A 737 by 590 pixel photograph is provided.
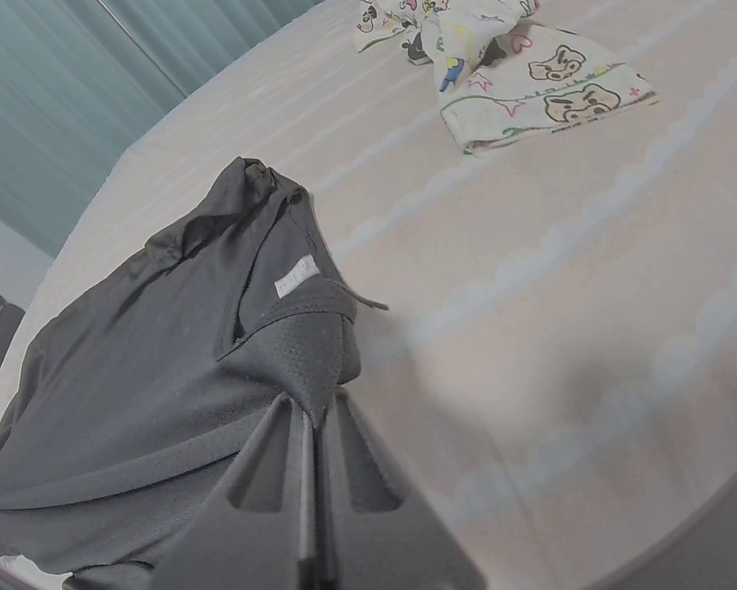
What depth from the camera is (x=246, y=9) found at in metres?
0.962

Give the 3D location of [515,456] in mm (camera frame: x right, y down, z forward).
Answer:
(58, 64, 118)

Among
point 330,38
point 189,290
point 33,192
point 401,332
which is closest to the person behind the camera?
point 401,332

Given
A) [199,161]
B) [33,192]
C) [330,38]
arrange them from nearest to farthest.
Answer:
[199,161]
[330,38]
[33,192]

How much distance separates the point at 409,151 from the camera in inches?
8.79

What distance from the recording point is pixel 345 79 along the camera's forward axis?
33.8cm

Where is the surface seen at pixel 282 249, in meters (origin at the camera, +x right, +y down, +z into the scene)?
(-0.061, -0.031, 0.217)

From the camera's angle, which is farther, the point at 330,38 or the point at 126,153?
the point at 126,153

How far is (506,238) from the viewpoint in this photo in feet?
0.530

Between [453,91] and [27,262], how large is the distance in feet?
8.734

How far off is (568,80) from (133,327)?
1.336 feet

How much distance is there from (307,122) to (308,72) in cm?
18.2

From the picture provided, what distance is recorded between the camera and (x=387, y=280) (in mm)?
181

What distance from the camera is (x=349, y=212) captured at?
22.0 cm

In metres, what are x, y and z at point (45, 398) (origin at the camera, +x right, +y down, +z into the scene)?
(-0.320, 0.130, 0.222)

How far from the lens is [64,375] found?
23.3 cm

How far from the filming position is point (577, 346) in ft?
0.413

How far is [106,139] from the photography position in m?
1.178

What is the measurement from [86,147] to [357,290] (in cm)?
195.6

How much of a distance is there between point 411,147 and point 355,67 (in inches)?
8.67

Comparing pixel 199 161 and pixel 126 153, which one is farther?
pixel 126 153

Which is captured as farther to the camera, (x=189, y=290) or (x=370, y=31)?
(x=370, y=31)

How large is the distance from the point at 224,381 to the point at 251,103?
0.504m
